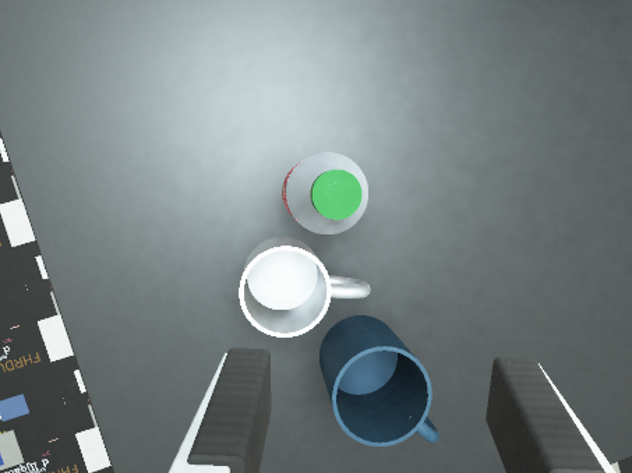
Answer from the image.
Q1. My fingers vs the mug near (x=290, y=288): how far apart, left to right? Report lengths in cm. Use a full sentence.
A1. I need to move sideways to line up with the mug near (x=290, y=288), and the move is 5.2 cm to the left.

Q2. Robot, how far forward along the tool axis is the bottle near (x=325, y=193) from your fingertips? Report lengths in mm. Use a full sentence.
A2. Counting only the direction the gripper points, the bottle near (x=325, y=193) is ahead of the jaw tips by 199 mm.

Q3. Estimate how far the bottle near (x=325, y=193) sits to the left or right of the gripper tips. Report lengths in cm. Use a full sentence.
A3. The horizontal offset in the image from the tool tip to the bottle near (x=325, y=193) is 1.8 cm to the left.

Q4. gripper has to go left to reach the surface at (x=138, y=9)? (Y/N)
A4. Y

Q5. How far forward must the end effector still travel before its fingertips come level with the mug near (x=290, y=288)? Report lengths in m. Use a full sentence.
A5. Depth-wise, along the approach, the mug near (x=290, y=288) lies in front of the fingers by 0.319 m.

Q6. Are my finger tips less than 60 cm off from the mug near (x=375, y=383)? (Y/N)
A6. Y

